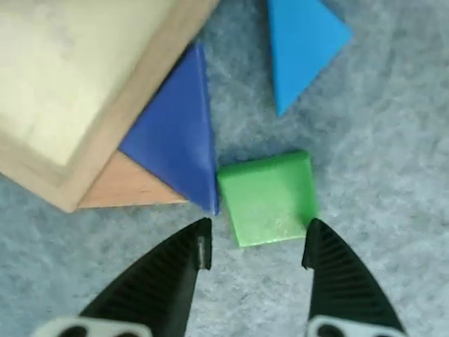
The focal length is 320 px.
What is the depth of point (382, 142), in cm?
11.8
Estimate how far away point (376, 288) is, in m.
0.087
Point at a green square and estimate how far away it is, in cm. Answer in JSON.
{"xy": [270, 199], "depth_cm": 12.1}
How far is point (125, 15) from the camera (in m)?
0.103
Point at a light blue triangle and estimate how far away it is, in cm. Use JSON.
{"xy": [302, 42], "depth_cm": 9.7}
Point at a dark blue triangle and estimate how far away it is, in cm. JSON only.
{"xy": [176, 137], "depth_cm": 11.3}
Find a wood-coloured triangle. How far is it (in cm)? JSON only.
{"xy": [130, 188], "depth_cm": 12.3}
